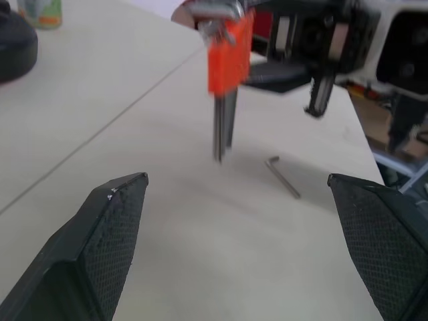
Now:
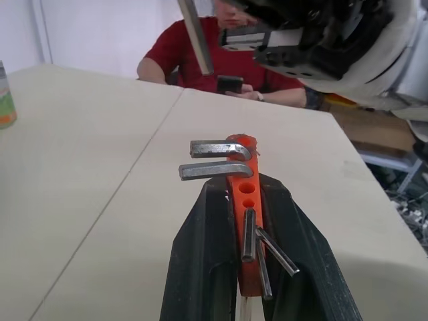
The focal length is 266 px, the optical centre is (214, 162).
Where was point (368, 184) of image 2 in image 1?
[362, 150]
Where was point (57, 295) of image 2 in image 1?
[86, 151]
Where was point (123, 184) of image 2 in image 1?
[147, 94]
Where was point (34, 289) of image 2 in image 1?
[69, 142]
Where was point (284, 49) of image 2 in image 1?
moved
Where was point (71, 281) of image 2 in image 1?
[98, 145]
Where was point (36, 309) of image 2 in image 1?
[70, 154]
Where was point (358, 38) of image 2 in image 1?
on the gripper
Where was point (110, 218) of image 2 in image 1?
[134, 114]
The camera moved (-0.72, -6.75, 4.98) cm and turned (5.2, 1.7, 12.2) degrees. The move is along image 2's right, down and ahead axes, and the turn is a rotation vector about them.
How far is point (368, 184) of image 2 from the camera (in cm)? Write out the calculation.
In image 1: (362, 150)
Lens distortion: small
Without the rotation = (362, 150) rotated by (-5.2, -1.7, -12.2) degrees = (348, 144)
Disparity in y = 144 - 184 = -40 px
Pixels from centre = 144 - 162 = -18 px
Depth = (focal length * move down - pixels from centre * move ahead) / disparity = (266 * (-6.75) - (-18) * 4.98) / (-40) = (-1795.5 - (-89.64)) / (-40) = -1705.86 / (-40) = 42.6 cm
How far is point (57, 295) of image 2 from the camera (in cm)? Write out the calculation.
In image 1: (86, 151)
Lens distortion: small
Without the rotation = (86, 151) rotated by (-5.2, -1.7, -12.2) degrees = (79, 204)
Disparity in y = 204 - 295 = -91 px
Pixels from centre = 204 - 162 = 42 px
Depth = (focal length * move down - pixels from centre * move ahead) / disparity = (266 * (-6.75) - 42 * 4.98) / (-91) = (-1795.5 - 209.16) / (-91) = -2004.66 / (-91) = 22.0 cm
